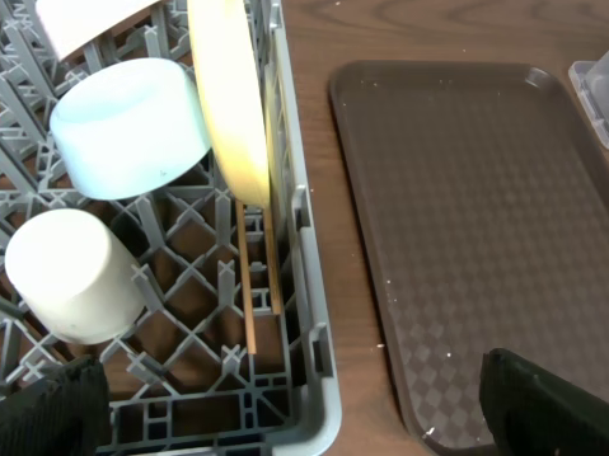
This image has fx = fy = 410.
fingertip-to-brown tray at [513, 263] lateral offset (centimeters; count right as positive) = 22
the brown tray forward separation from the gripper tips along the tool axis (centimeters) = 27
